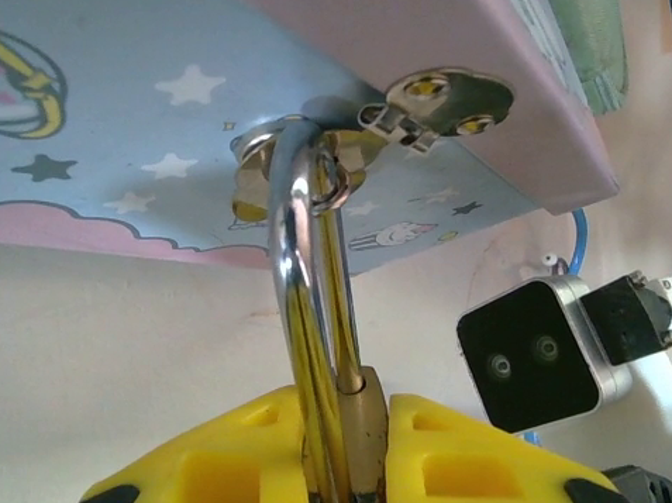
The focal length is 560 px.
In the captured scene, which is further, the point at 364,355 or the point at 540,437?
the point at 364,355

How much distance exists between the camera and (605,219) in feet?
2.125

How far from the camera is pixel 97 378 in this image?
0.403 ft

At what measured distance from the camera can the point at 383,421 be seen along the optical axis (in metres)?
0.086

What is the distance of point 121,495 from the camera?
64 mm

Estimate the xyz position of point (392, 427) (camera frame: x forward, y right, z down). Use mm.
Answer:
(80, 8, 25)

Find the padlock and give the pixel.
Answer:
(310,289)

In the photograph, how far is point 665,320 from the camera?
164mm

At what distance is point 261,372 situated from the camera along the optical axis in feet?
0.548

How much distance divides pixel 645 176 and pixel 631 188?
0.020 metres

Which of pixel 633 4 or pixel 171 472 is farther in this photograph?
pixel 633 4

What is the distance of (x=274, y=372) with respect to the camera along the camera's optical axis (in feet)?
0.564

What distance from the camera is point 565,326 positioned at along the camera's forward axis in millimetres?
164

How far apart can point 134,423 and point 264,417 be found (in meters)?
0.060

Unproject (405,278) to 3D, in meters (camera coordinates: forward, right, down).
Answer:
(0.252, 0.031, 0.012)

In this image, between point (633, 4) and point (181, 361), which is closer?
point (181, 361)

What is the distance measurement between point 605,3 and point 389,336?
0.200m

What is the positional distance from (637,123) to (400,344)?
22.16 inches
